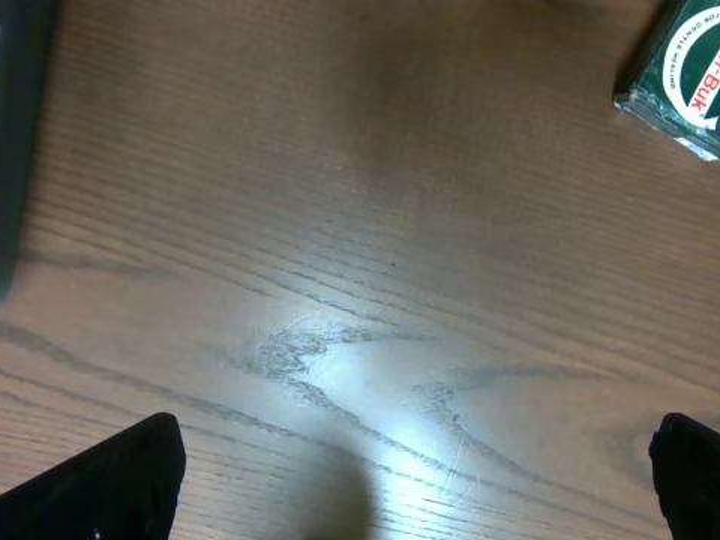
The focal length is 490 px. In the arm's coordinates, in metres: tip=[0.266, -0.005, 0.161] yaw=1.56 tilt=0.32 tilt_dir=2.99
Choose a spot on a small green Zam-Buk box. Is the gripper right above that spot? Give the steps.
Small green Zam-Buk box: at (705, 77)
Spot straight below the gripper: (395, 290)
Gap right in the image ~ 0.143 m
Gap up in the image ~ 0.106 m
Image right, in the arm's axes = (cos(yaw), sin(yaw)) = (cos(1.56), sin(1.56)) = (0.011, 1.000)
Image up, in the arm's axes = (-sin(yaw), cos(yaw)) = (-1.000, 0.011)
Move = gap right * image right + gap up * image up = 0.143 * (0.011, 1.000) + 0.106 * (-1.000, 0.011) = (-0.104, 0.144) m
Target = tip + move = (0.266, -0.005) + (-0.104, 0.144) = (0.162, 0.139) m
Length of the move = sqrt((-0.104)**2 + 0.144**2) = 0.178 m
Lined up (within 0.02 m)? 0.178 >= 0.02, so no
